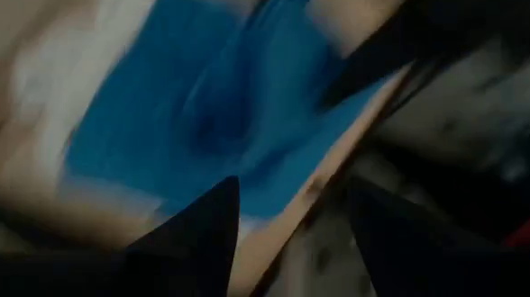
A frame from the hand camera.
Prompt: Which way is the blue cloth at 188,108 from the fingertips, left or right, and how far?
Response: 9.1 cm to the left

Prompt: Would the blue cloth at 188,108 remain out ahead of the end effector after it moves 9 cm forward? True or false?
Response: true

